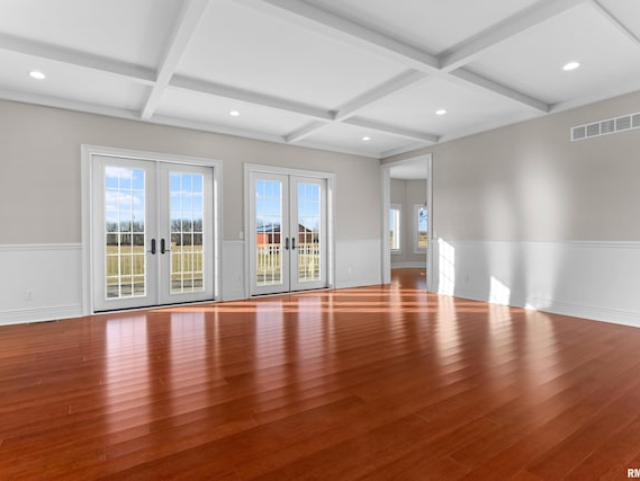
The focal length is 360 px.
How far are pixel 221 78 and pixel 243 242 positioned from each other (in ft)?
9.15

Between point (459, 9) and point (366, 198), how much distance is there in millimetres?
5018

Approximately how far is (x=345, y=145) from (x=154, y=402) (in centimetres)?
593

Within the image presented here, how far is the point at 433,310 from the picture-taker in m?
5.27

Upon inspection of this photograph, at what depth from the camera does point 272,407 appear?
2.27m

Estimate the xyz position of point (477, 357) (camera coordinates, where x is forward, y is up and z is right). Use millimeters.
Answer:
(3227, -1038, 1392)

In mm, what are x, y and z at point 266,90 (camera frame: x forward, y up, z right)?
(4469, 1890, -688)

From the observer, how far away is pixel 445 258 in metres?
6.78

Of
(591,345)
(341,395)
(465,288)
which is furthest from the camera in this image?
(465,288)

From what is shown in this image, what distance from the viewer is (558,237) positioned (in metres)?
5.16

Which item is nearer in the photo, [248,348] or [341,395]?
[341,395]

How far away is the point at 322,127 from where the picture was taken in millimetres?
5765

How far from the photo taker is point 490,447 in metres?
1.87

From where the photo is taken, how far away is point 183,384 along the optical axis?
259cm

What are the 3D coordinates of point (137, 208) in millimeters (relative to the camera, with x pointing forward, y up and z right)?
(5216, 473, -2739)

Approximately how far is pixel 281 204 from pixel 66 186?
3376 mm

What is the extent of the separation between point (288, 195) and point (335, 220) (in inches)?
46.6

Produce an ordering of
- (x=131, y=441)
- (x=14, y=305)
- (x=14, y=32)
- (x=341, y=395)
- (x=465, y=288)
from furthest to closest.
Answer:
1. (x=465, y=288)
2. (x=14, y=305)
3. (x=14, y=32)
4. (x=341, y=395)
5. (x=131, y=441)

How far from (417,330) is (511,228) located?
2765 millimetres

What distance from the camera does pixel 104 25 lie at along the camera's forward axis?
2.97 meters

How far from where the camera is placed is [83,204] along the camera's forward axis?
471 cm

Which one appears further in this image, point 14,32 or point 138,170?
point 138,170

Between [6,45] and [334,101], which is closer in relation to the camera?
[6,45]
